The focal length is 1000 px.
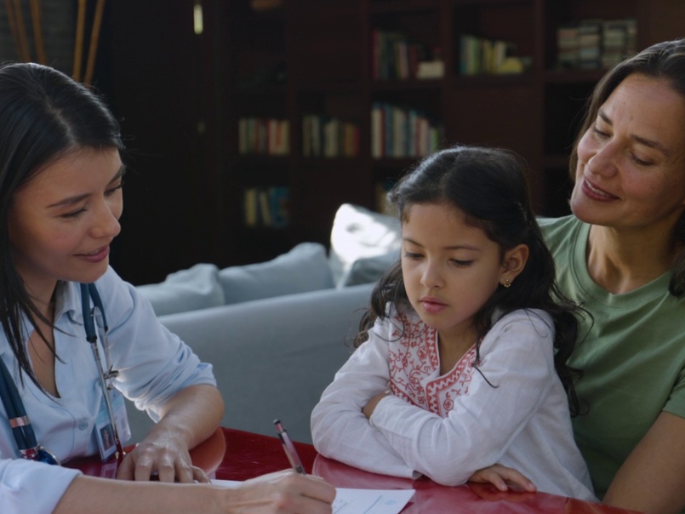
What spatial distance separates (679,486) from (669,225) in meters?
0.46

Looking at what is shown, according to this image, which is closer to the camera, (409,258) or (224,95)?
(409,258)

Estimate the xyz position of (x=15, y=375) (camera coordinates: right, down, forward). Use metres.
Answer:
(-0.46, 0.17, 1.40)

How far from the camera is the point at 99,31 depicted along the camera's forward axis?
717cm

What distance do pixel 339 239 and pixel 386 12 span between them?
239 cm

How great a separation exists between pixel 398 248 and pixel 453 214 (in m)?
2.51

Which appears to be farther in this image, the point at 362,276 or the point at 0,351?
the point at 362,276

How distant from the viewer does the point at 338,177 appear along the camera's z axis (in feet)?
21.4

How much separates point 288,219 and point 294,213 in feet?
0.43

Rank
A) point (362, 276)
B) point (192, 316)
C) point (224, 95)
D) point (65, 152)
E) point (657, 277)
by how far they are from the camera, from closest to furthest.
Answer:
point (65, 152)
point (657, 277)
point (192, 316)
point (362, 276)
point (224, 95)

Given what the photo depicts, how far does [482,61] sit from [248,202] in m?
1.98

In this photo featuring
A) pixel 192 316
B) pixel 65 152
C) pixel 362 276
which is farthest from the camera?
pixel 362 276

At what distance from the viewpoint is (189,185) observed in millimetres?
7028

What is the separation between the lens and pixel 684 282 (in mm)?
1599

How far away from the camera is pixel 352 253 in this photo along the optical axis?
4.35 meters

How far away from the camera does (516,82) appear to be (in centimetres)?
572

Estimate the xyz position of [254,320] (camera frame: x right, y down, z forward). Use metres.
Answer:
(-0.27, 0.19, 3.00)

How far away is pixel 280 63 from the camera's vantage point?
22.5 feet

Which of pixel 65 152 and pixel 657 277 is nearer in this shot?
pixel 65 152

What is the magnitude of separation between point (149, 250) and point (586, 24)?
3.44m

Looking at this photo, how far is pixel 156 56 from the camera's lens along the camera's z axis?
7.05 m

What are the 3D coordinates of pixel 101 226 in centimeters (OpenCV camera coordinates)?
(-33, -4, 138)

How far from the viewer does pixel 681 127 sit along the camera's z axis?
1.61m
